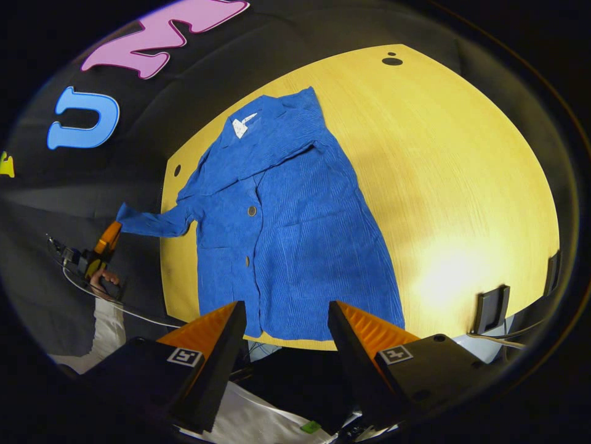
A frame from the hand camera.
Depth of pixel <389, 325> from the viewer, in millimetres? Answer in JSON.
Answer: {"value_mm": 95}
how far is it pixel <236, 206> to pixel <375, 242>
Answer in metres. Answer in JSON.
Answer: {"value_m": 0.304}
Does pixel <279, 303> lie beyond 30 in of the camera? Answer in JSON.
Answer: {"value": false}
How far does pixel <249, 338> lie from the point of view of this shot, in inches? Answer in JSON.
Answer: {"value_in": 13.7}
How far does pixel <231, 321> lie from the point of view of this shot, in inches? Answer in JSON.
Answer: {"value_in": 4.2}
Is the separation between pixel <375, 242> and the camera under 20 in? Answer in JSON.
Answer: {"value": true}
